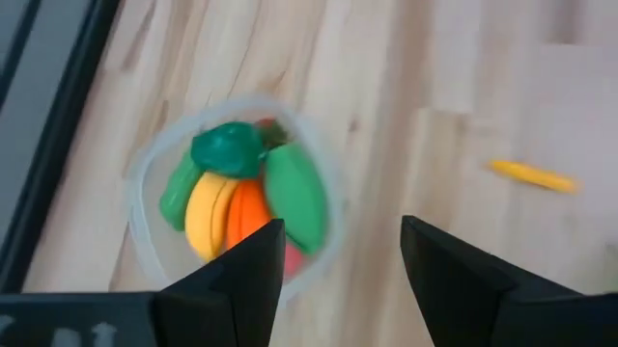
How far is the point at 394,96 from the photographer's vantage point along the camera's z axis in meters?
0.300

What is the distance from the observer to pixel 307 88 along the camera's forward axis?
31.5cm

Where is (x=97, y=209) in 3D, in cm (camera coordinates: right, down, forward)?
(-22.5, 3.4, 32.5)

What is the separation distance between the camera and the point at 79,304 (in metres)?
0.035

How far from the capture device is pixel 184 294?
0.058 meters

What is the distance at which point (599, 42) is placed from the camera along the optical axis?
0.280 meters

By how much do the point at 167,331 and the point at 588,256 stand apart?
32.4 cm

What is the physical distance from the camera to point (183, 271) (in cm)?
27.4

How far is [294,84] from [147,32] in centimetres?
19.1

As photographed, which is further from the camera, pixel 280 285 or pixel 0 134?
pixel 0 134

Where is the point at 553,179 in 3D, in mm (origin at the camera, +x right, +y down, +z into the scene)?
(201, 2, 258)

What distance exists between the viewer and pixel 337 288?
0.902ft

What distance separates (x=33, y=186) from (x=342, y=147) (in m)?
0.322

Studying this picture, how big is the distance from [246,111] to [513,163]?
0.822 feet

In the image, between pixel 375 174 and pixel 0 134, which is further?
pixel 0 134

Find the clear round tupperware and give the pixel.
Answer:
[141, 197]

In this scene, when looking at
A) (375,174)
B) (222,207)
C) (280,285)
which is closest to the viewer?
(280,285)

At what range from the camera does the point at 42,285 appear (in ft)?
1.040
